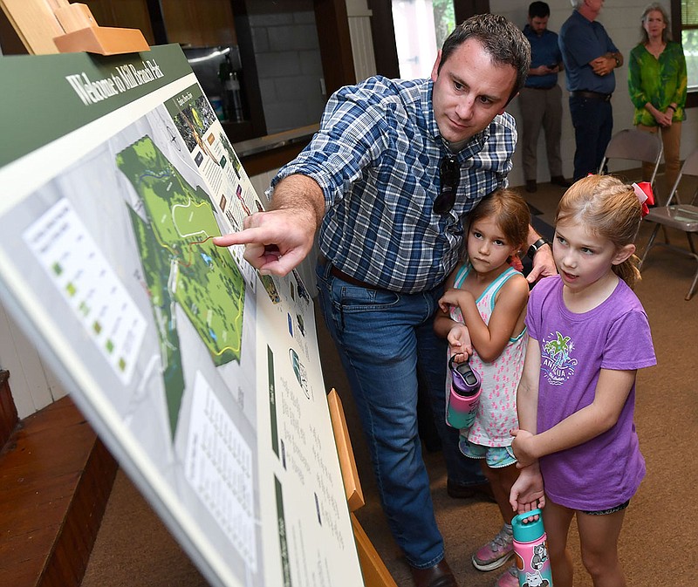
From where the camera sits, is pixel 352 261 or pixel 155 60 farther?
pixel 352 261

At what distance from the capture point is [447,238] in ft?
5.56

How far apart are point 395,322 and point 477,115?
578 millimetres

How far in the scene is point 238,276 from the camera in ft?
3.23

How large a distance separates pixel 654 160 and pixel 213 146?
12.2 feet

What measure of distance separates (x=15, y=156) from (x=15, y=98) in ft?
0.33

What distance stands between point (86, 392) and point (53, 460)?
7.26 feet

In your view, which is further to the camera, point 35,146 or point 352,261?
point 352,261

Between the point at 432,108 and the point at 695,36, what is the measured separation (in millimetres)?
7346

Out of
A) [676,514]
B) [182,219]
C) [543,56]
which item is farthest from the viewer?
[543,56]

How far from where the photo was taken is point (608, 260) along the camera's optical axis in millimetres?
1326

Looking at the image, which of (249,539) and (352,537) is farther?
(352,537)

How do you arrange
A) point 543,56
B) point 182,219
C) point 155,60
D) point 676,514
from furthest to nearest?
1. point 543,56
2. point 676,514
3. point 155,60
4. point 182,219

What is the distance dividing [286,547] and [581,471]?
38.9 inches

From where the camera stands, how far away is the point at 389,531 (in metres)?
2.23

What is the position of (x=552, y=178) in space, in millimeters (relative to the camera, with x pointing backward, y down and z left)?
(-7008, -1236, -2187)

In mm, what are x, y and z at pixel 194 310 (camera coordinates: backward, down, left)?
(-700, 19, 166)

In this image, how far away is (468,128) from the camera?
1.50 metres

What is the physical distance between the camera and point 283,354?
105cm

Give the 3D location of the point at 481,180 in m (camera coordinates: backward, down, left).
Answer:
(-1.71, -0.30, -0.35)

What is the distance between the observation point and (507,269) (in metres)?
1.80

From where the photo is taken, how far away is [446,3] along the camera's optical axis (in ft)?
21.6

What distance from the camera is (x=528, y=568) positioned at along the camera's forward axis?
145 centimetres
